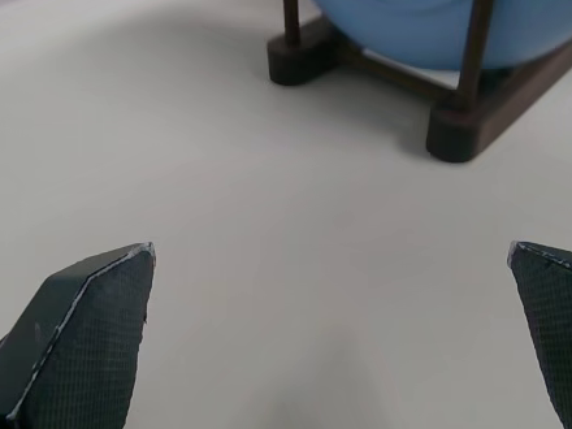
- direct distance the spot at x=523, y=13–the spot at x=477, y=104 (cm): 4.5
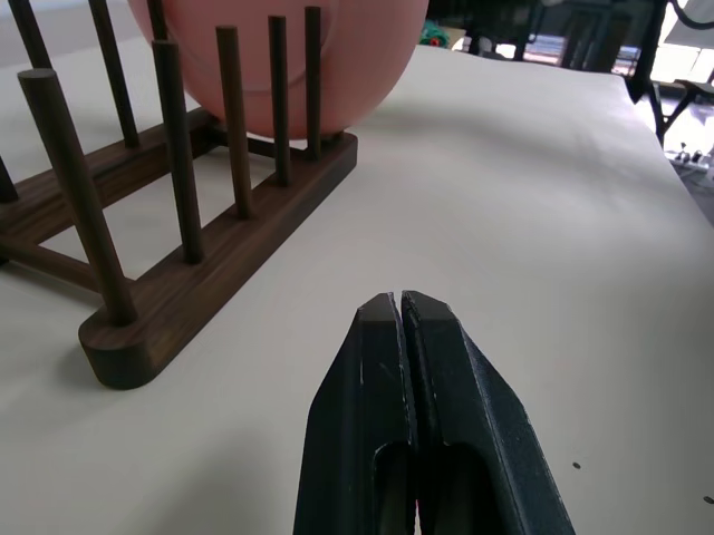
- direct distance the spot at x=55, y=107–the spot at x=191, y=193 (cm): 5.9
